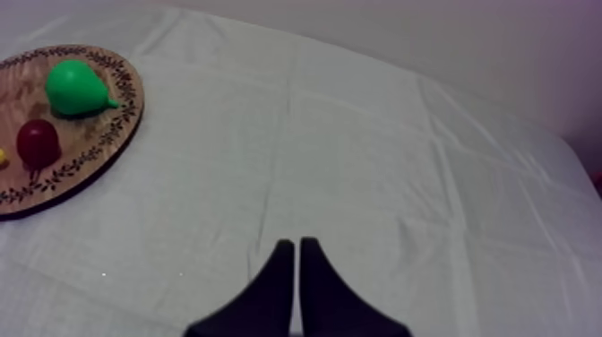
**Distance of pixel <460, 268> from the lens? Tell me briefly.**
About 32.6 cm from the camera.

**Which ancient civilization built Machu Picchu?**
The Inca

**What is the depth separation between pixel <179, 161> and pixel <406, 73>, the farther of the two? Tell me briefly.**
Depth difference is 27.0 cm.

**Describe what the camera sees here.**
A table covered with a creased white cloth fills most of the view. At the left edge is a round wooden board with a dark leafy border, holding a green object, a dark red one and a bit of something yellow. The dark tips of a gripper show at the bottom.

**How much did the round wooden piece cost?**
The photo can't tell me that.

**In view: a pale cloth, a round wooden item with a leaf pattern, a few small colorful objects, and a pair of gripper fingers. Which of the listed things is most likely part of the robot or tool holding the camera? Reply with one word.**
Fingers

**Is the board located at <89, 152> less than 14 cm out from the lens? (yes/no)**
no

